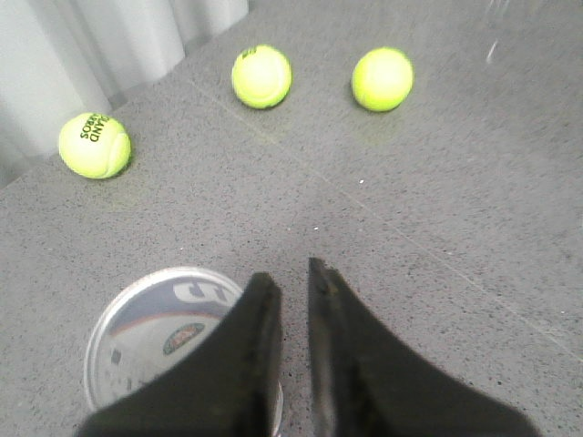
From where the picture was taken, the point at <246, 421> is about 63 millimetres away.
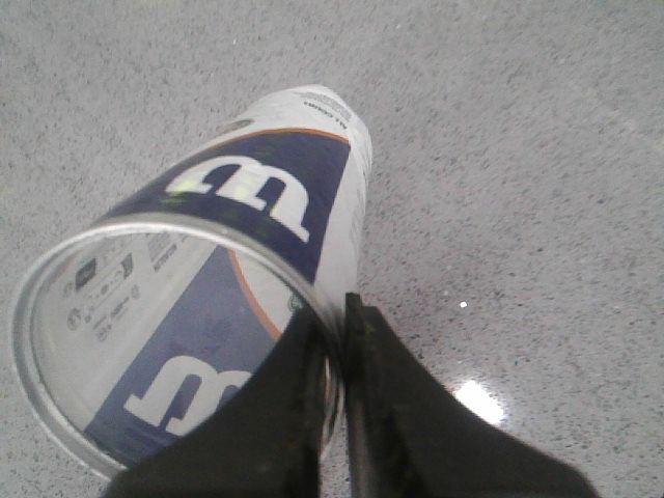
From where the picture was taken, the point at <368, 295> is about 352 millimetres away.
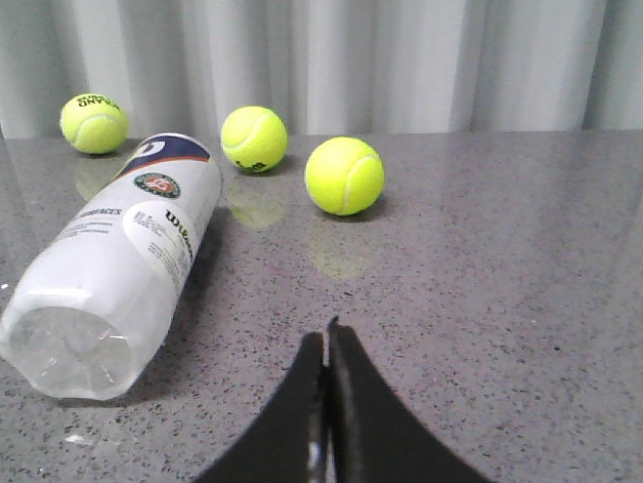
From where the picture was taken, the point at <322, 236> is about 408 millimetres away.
